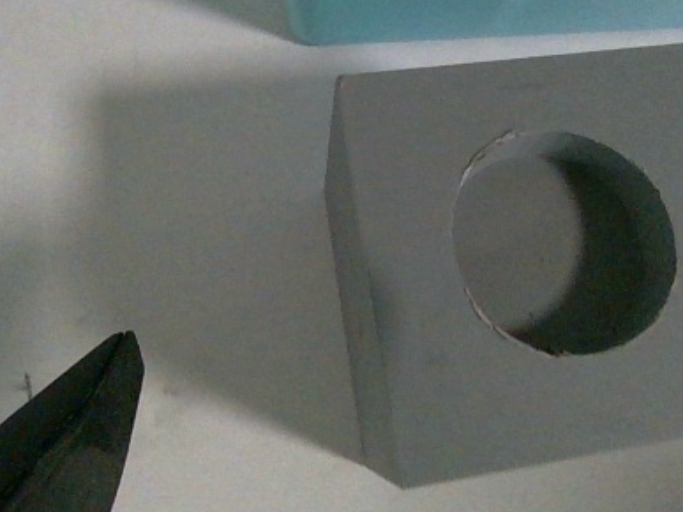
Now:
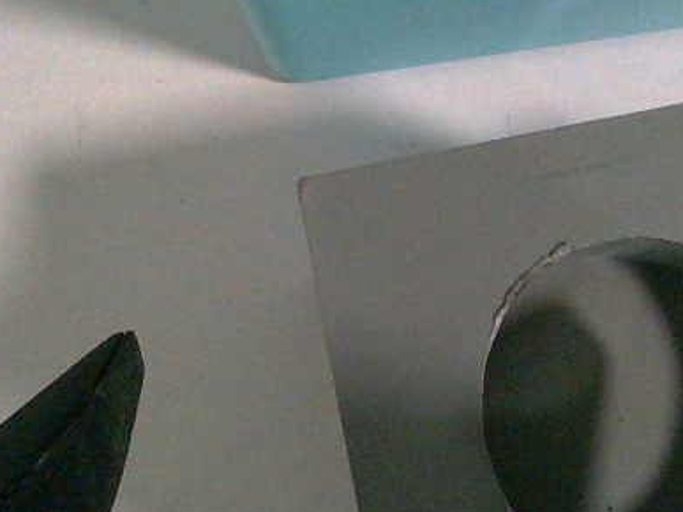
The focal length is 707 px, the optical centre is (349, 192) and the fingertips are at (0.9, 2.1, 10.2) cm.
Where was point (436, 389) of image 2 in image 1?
[422, 211]
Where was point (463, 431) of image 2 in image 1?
[439, 238]
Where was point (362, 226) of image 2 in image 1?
[378, 109]
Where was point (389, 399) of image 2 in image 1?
[390, 215]
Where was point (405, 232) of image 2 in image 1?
[407, 114]
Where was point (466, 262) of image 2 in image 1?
[446, 136]
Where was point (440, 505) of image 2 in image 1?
[423, 283]
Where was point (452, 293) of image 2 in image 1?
[436, 155]
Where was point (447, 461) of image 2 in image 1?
[428, 257]
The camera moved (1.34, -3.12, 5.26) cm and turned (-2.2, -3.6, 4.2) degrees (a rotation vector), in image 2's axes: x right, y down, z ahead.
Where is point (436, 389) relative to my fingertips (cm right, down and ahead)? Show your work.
In image 1: (422, 211)
Lens distortion: small
Corrected for the turn = (422, 211) rotated by (2.2, 3.6, -4.2) degrees = (467, 177)
Shift in y = 177 - 389 = -212 px
Pixels from centre = 177 - 192 = -15 px
Depth = (focal length × move down - pixels from centre × move ahead) / shift = (707 × (-3.12) - (-15) × 5.26) / (-212) = (-2205.84 - (-78.9)) / (-212) = -2126.94 / (-212) = 10.0 cm
Right of the camera = (x - centre x) × depth / focal length = (436 - 349) × 10.0 / 707 = 1.2 cm
Down from the camera = (y - centre y) × depth / focal length = (389 - 192) × 10.0 / 707 = 2.8 cm
Offset = (right, down, depth) - fingertips = (1.2, 2.8, 10.0) - (0.9, 2.1, 10.2) = (0.3, 0.7, -0.2) cm
If I closed now, would that point be between the fingertips? yes
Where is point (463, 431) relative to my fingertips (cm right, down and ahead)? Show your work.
In image 1: (439, 238)
Lens distortion: small
Corrected for the turn = (439, 238) rotated by (2.2, 3.6, -4.2) degrees = (487, 203)
Shift in y = 203 - 431 = -228 px
Pixels from centre = 203 - 192 = 11 px
Depth = (focal length × move down - pixels from centre × move ahead) / shift = (707 × (-3.12) - 11 × 5.26) / (-228) = (-2205.84 - 57.86) / (-228) = -2263.7 / (-228) = 9.9 cm
Right of the camera = (x - centre x) × depth / focal length = (463 - 349) × 9.9 / 707 = 1.6 cm
Down from the camera = (y - centre y) × depth / focal length = (431 - 192) × 9.9 / 707 = 3.3 cm
Offset = (right, down, depth) - fingertips = (1.6, 3.3, 9.9) - (0.9, 2.1, 10.2) = (0.7, 1.2, -0.3) cm
If I closed now, would that point be between the fingertips? yes
